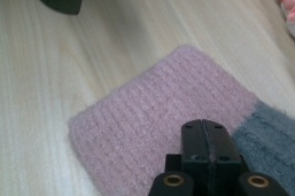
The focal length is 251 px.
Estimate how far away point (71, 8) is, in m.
0.094
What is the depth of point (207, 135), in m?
0.089
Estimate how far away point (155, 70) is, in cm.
14.6
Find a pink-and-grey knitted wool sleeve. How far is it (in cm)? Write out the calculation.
Location: (163, 122)
Endpoints: (89, 175), (222, 68)
Size in pixels = √((222 - 89)² + (175 - 68)²) = 171 px
True size ≈ 9.1 cm
Depth = focal length × true size / size in pixels = 251 × 9.1 / 171 = 13.4 cm
